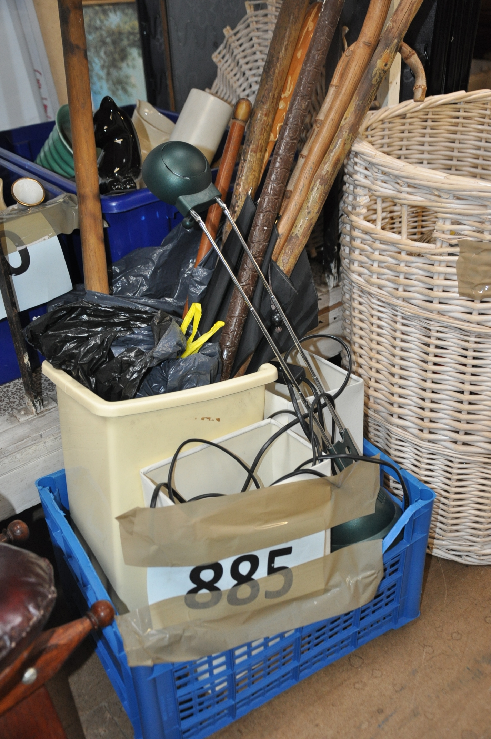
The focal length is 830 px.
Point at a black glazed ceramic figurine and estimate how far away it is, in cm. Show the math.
Pixel: (116, 149)
Edge pixels: (108, 95), (121, 191)
Size in the image = √((121 − 108)² + (191 − 95)²) = 97 px
True size ≈ 18.6 cm
Depth = focal length × true size / size in the image = 830 × 18.6 / 97 = 159.2 cm
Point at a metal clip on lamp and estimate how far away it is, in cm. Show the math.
Pixel: (195, 197)
Edge pixels: (162, 144), (381, 534)
Size in the image = √((381 − 162)² + (534 − 144)²) = 447 px
True size ≈ 65.4 cm
Depth = focal length × true size / size in the image = 830 × 65.4 / 447 = 121.4 cm
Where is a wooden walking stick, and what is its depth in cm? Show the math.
Pixel: (224, 176)
Edge pixels: (182, 316), (246, 98)
Size in the image = √((246 − 182)² + (316 − 98)²) = 227 px
True size ≈ 40.9 cm
Depth = focal length × true size / size in the image = 830 × 40.9 / 227 = 149.5 cm
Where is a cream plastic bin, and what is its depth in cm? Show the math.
Pixel: (136, 448)
Edge pixels: (72, 516), (262, 366)
Size in the image = √((262 − 72)² + (516 − 366)²) = 242 px
True size ≈ 36.6 cm
Depth = focal length × true size / size in the image = 830 × 36.6 / 242 = 125.5 cm
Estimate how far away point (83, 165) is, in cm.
138.5
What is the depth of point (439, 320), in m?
1.27
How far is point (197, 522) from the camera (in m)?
1.12
